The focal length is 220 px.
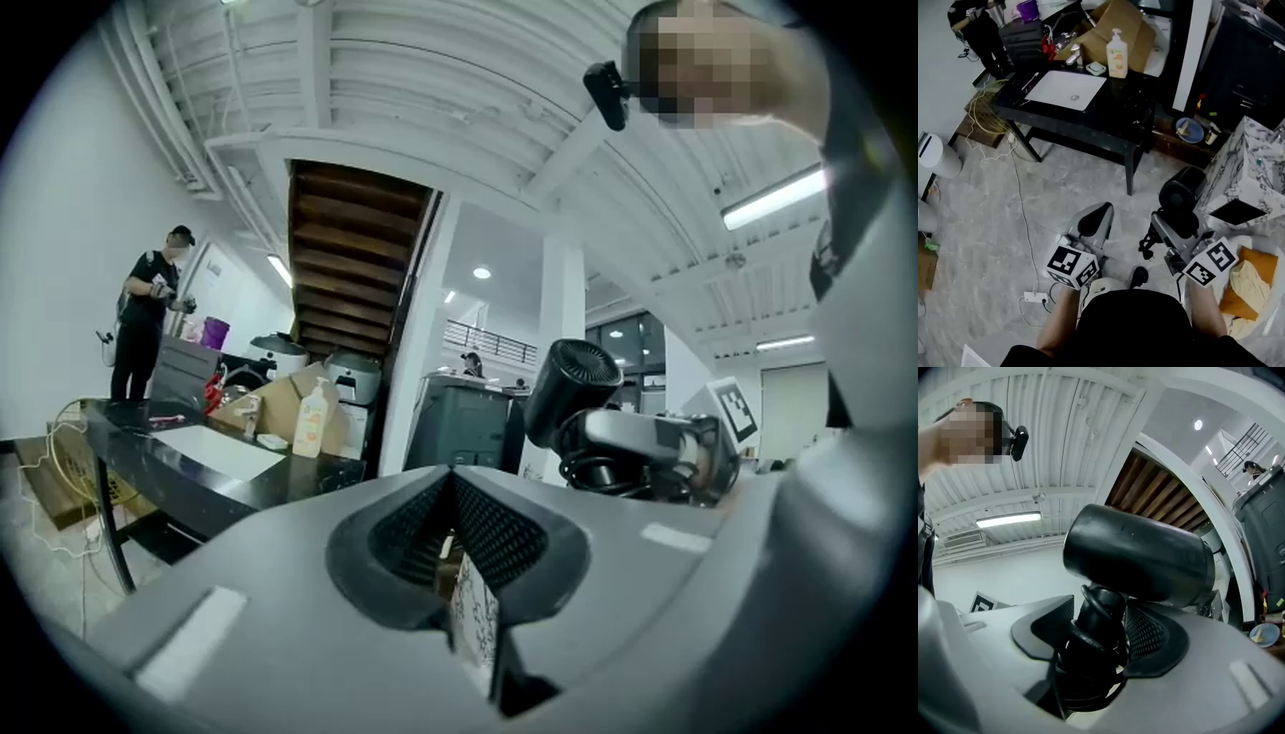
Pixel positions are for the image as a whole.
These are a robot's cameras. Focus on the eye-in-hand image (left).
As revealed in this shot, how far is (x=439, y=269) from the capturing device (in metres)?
1.305

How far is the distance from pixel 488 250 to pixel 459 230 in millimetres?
468

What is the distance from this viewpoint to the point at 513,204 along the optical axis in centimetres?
140.9

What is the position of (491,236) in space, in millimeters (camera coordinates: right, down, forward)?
(398, -1518, 2316)

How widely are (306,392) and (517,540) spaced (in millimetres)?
975

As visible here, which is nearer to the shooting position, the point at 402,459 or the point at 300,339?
the point at 402,459

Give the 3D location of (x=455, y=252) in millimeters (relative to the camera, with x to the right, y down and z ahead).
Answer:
(-25, -1396, 2531)

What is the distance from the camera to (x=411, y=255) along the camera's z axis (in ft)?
6.456

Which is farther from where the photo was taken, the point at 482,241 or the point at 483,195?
the point at 482,241

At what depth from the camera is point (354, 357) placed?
1881mm

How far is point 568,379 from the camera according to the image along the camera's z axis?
166 millimetres

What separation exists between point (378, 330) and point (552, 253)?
2153 millimetres

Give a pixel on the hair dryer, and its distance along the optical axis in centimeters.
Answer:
[574, 384], 16.5 centimeters

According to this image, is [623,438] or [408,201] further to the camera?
[408,201]

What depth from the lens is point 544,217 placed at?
145.9 cm

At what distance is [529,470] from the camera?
1.027 meters

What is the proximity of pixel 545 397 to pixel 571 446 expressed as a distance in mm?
52

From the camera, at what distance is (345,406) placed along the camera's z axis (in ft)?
4.671
